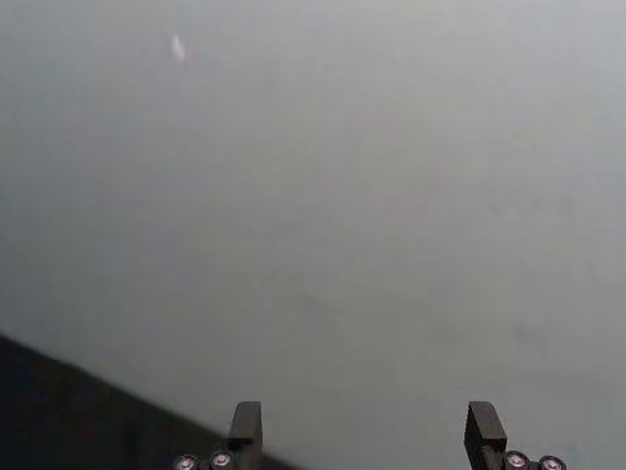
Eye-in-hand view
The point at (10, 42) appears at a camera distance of 57 cm.
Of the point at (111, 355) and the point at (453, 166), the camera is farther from the point at (111, 355).
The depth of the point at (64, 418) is 49 cm.
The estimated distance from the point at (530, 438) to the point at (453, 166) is 22 cm.
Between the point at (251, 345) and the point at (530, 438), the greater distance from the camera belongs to the point at (251, 345).
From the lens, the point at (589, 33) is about 32 cm away.
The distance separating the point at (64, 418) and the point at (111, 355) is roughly 9 cm.
